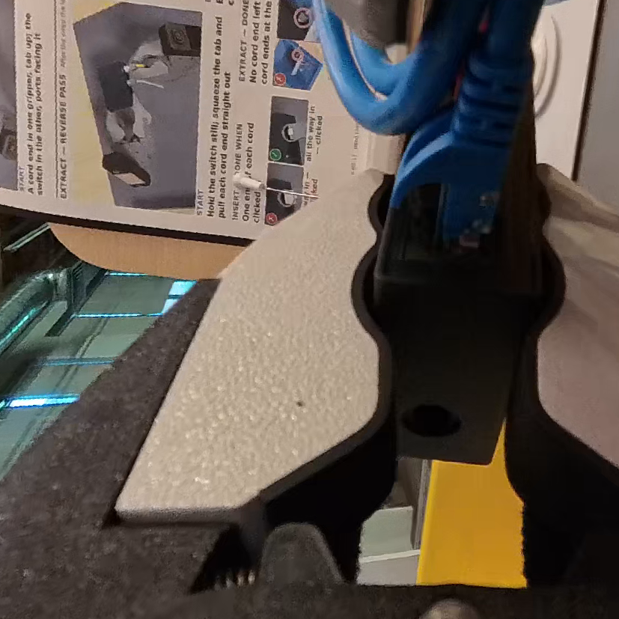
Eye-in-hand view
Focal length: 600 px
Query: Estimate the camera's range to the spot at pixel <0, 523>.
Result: approx. 7cm
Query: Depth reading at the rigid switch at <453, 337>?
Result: approx. 9cm
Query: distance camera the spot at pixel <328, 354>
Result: approx. 8cm
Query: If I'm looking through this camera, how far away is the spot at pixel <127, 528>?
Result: approx. 7cm
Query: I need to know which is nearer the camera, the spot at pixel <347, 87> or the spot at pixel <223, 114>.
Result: the spot at pixel <347, 87>
